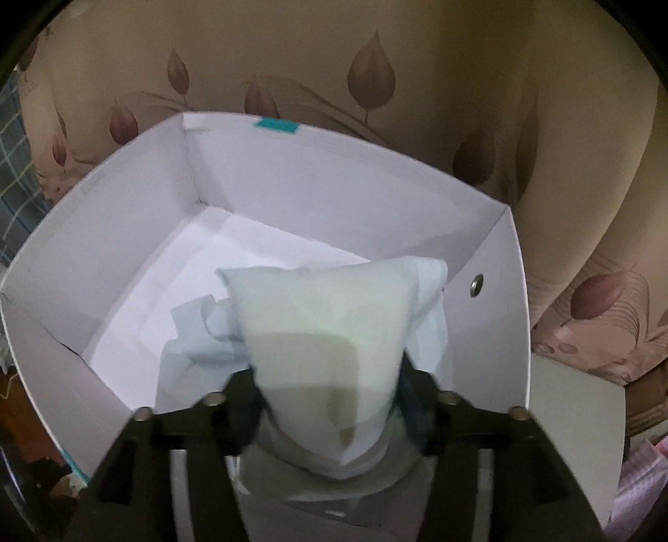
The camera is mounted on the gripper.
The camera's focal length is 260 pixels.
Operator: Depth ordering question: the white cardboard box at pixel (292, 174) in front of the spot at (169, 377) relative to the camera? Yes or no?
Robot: No.
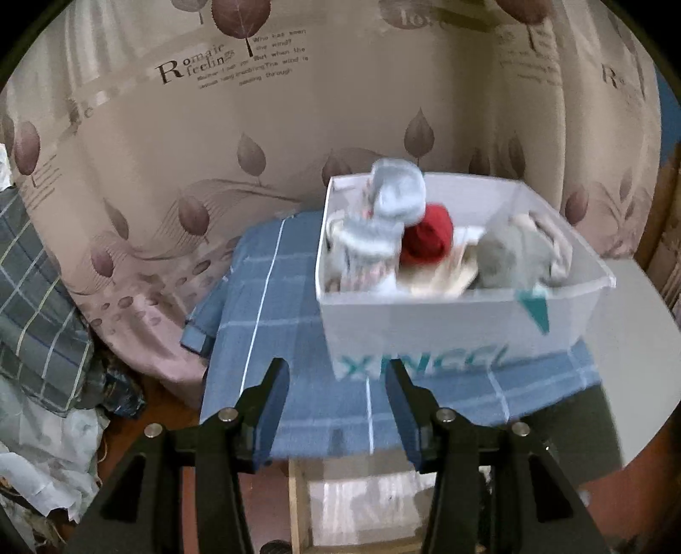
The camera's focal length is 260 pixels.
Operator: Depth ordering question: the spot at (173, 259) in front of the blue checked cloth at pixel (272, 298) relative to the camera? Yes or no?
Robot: No.
